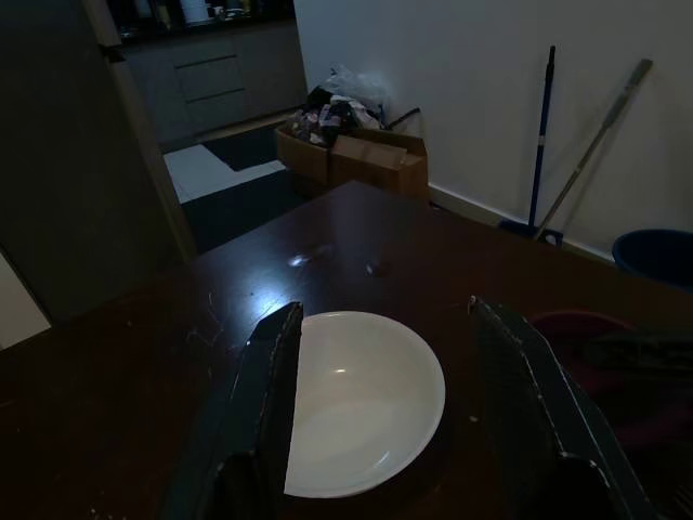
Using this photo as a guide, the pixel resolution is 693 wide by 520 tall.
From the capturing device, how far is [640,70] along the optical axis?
1.119 m

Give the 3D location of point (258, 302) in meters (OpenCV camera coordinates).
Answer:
(-0.097, 0.045, 0.470)

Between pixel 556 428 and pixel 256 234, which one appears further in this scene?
pixel 256 234

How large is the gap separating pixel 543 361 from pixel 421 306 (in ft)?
1.173

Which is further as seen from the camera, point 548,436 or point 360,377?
point 360,377

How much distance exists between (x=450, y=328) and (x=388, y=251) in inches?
5.74

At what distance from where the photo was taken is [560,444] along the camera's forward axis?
0.067m

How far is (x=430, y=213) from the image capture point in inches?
22.88

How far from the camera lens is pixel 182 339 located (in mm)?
430

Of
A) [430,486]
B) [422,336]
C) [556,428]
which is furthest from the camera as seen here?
[422,336]

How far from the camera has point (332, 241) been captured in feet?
1.820

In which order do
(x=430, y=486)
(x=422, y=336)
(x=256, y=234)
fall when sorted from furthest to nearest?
(x=256, y=234), (x=422, y=336), (x=430, y=486)

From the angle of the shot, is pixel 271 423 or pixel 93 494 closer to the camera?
pixel 271 423

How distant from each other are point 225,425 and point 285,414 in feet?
0.054

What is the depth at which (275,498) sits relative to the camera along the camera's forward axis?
73mm

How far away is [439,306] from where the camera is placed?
0.431 metres

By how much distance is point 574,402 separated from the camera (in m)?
0.073

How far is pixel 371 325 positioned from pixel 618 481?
0.293 meters

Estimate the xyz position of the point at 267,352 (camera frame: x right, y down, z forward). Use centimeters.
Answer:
(-1.5, 1.7, 8.3)

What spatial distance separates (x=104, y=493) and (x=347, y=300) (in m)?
0.254

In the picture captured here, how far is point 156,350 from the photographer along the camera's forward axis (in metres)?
0.420

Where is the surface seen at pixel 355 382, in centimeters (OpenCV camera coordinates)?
(0.5, 9.8, 35.2)
